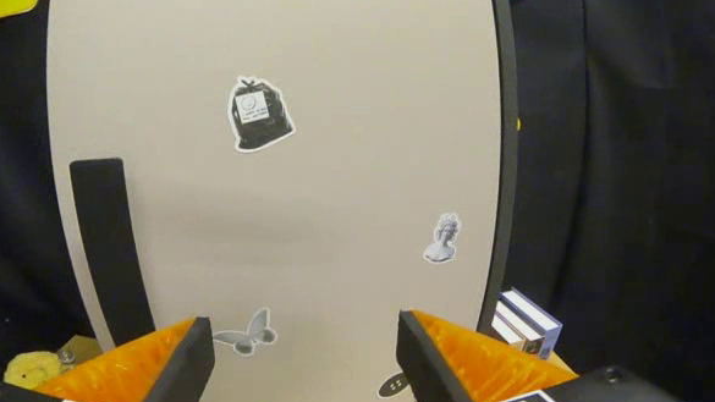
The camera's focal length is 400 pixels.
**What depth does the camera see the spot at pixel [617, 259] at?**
983 mm.

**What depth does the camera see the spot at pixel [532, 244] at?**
1122 mm.

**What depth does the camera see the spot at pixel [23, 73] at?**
626 mm.

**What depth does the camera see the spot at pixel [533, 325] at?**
581 mm.

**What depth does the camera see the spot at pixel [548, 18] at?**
950 mm.

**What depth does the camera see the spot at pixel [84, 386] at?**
84 mm.

